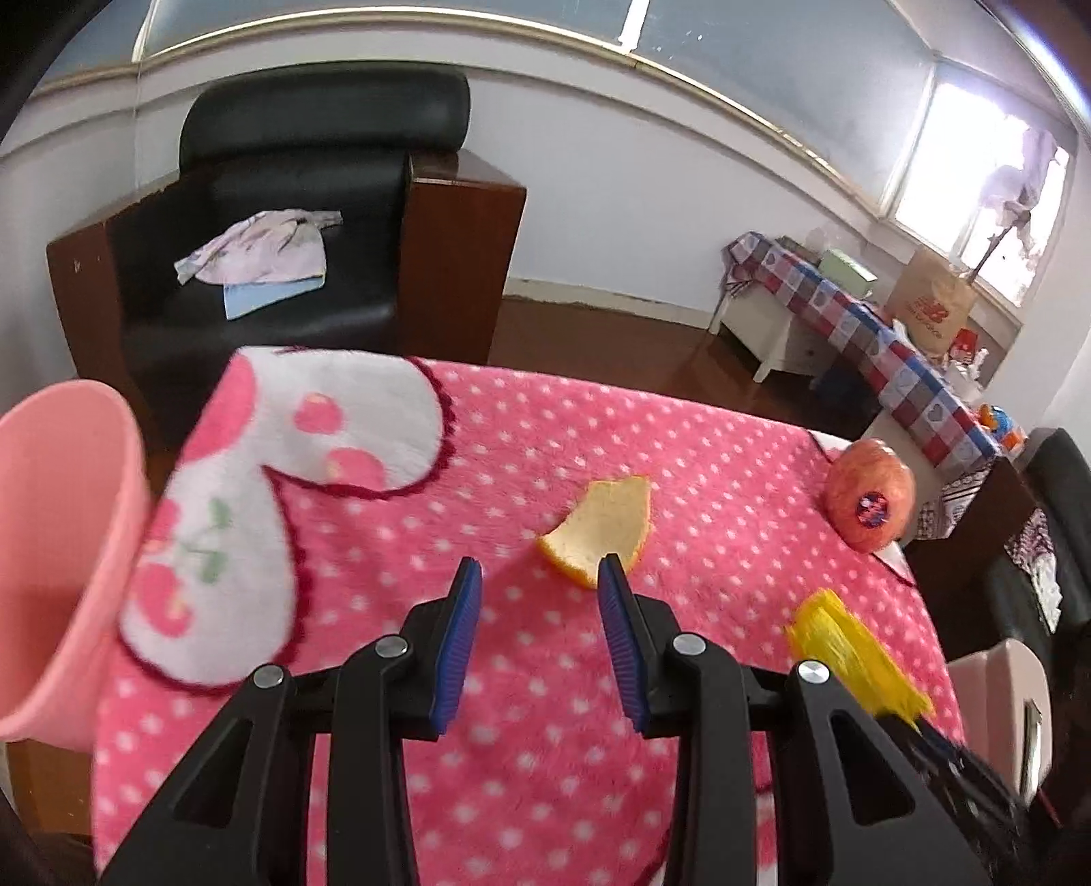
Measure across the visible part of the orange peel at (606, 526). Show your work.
Real span ~ 4.2 cm
Edges: (578, 500), (639, 557)
Span in the image = sqrt((639 - 578)**2 + (557 - 500)**2) = 83 px
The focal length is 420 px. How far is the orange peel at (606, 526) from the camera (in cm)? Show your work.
Depth = focal length * real span / span in the image = 420 * 4.2 / 83 = 21.3 cm
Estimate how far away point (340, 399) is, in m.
0.223
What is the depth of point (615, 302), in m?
1.603
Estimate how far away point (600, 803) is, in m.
0.121
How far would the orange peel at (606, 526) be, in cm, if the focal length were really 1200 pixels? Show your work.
Depth = focal length * real span / span in the image = 1200 * 4.2 / 83 = 60.7 cm
